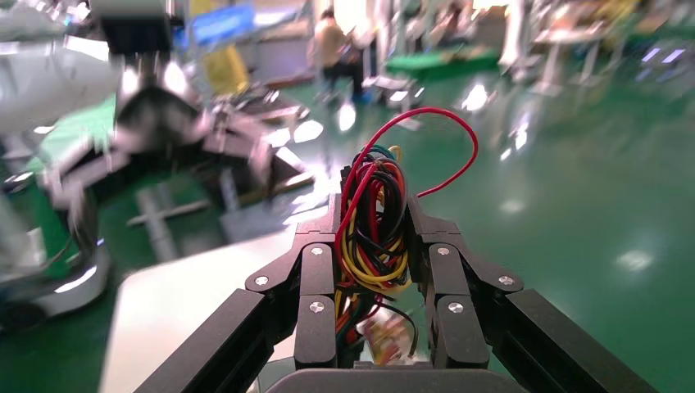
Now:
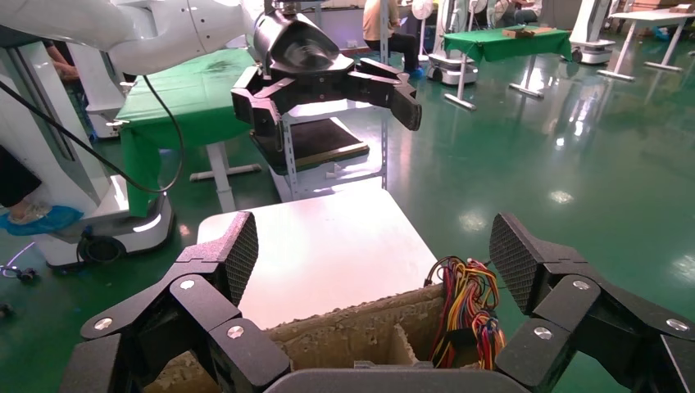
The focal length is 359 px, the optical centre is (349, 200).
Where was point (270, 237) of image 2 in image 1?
[200, 291]
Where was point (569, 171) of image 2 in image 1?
[515, 182]
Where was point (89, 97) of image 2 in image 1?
[11, 144]
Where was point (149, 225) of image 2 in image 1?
[76, 283]
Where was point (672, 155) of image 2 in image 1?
[603, 160]
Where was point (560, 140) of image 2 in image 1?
[505, 154]
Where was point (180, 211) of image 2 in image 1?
[119, 260]
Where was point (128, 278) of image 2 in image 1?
[55, 345]
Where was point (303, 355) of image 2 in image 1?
out of view
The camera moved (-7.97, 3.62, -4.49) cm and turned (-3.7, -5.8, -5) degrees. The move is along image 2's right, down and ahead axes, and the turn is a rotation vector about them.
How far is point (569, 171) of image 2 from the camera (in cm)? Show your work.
In image 1: (515, 182)
Lens distortion: small
Without the rotation = (515, 182) rotated by (3.7, 5.8, 5) degrees = (564, 174)
Parallax in x = 564 − 569 = -5 px, too small to triangulate
Estimated depth ≈ 265.8 cm
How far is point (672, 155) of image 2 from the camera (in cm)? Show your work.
In image 1: (603, 160)
Lens distortion: small
Without the rotation = (603, 160) rotated by (3.7, 5.8, 5) degrees = (668, 158)
Parallax in x = 668 − 672 = -4 px, too small to triangulate
Estimated depth ≈ 280.1 cm
